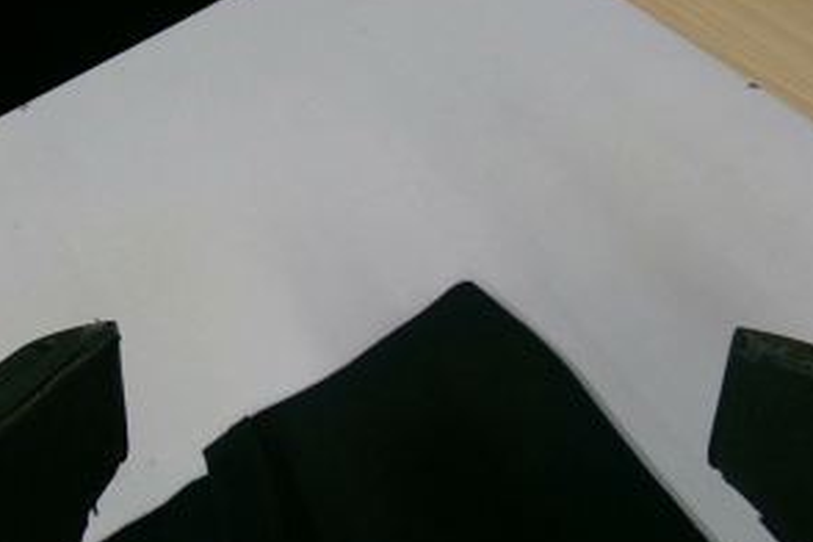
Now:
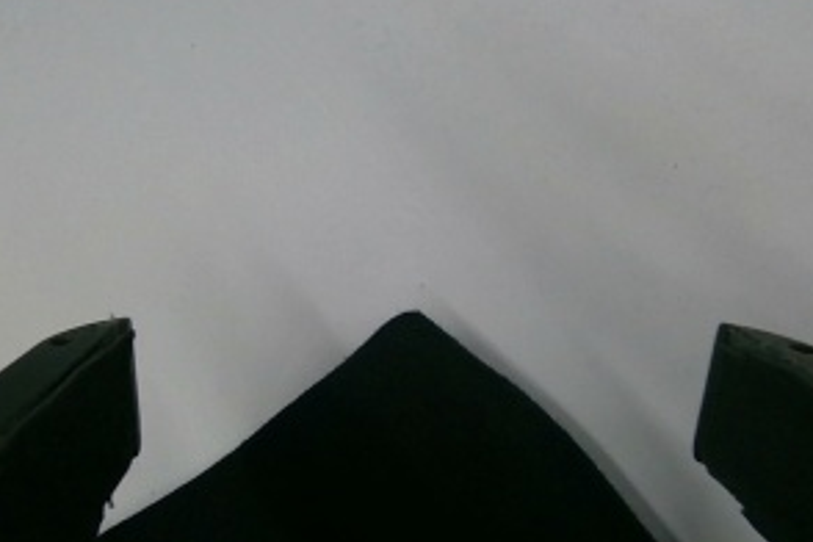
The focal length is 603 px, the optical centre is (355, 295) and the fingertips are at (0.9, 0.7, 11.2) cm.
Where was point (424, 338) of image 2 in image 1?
[472, 300]
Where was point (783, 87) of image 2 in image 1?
[717, 157]
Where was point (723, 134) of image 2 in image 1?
[675, 183]
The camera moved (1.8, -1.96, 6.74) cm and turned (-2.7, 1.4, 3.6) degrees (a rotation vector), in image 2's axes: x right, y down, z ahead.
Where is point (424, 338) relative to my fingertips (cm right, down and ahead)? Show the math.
Same point in image 1: (472, 300)
Lens distortion: small
Without the rotation = (472, 300) rotated by (2.7, -1.4, -3.6) degrees = (456, 265)
Disparity in y = 265 - 338 = -73 px
Pixels from centre = 265 - 295 = -30 px
Depth = (focal length · move down - pixels from centre · move ahead) / disparity = (603 · (-1.96) - (-30) · 6.74) / (-73) = (-1181.88 - (-202.2)) / (-73) = -979.68 / (-73) = 13.4 cm
Right of the camera = (x - centre x) · depth / focal length = (424 - 355) · 13.4 / 603 = 1.5 cm
Down from the camera = (y - centre y) · depth / focal length = (338 - 295) · 13.4 / 603 = 1.0 cm
From the fingertips = (right, down, depth) - fingertips = (1.5, 1.0, 13.4) - (0.9, 0.7, 11.2) = (0.6, 0.3, 2.2) cm
Would closing now pinch that exact spot? no
